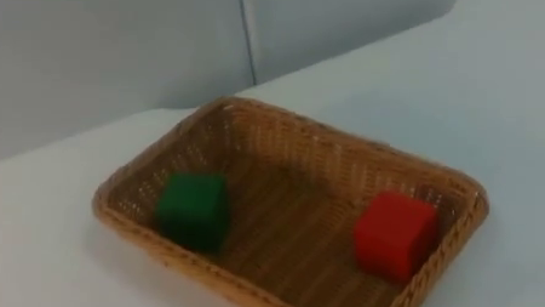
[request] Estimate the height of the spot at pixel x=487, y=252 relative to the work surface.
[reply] Relative to the work surface, the height of the spot at pixel x=487, y=252 is 0.0 centimeters.
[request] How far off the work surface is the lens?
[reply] The lens's height over the work surface is 46.7 centimeters.
